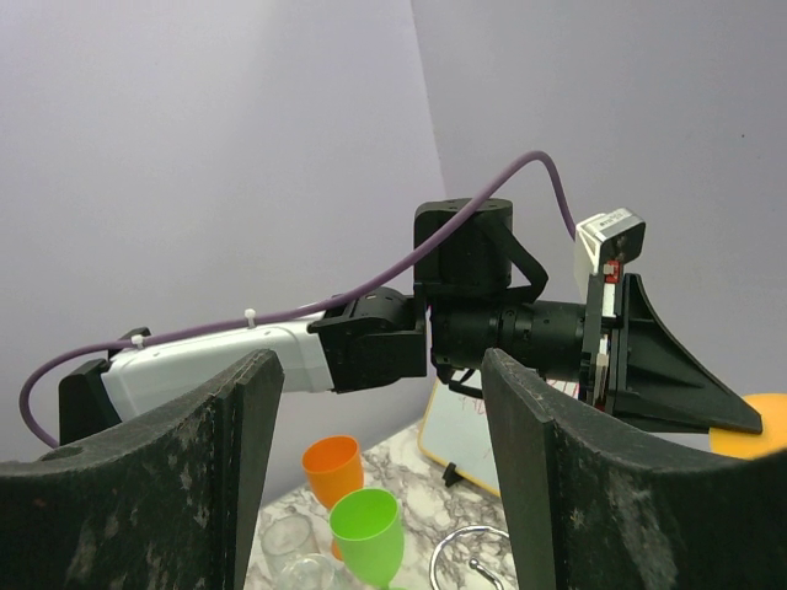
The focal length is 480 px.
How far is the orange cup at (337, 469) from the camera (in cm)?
66.1
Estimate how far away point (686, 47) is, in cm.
57.0
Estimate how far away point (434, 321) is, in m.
0.350
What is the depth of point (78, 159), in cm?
65.4
